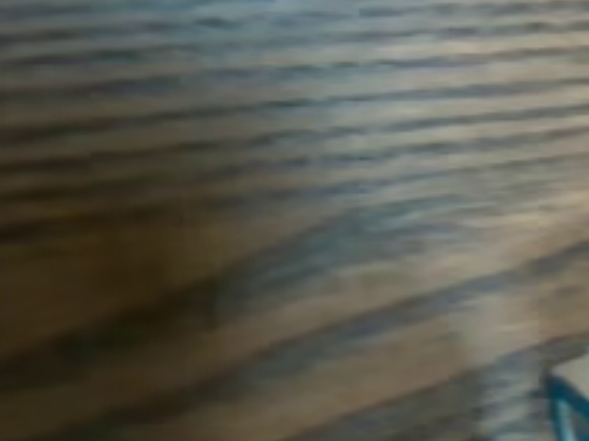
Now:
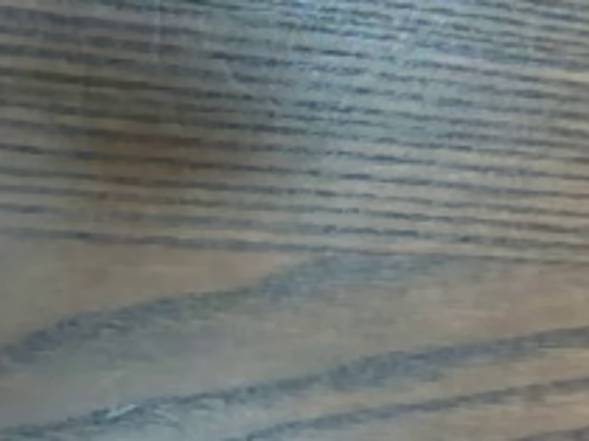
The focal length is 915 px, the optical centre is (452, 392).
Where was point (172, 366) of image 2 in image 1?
out of view
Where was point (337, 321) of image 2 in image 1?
out of view
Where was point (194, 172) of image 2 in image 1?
out of view
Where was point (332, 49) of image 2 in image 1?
out of view
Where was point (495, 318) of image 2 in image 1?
out of view
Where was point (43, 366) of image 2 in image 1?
out of view
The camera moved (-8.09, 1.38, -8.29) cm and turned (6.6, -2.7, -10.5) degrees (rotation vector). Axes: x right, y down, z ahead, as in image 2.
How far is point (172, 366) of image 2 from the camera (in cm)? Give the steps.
Match in image 1: out of view, so can't triangulate
Depth by eye ≈ 16.3 cm
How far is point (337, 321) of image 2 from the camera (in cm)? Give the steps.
Match in image 1: out of view, so can't triangulate
Depth by eye ≈ 16.9 cm
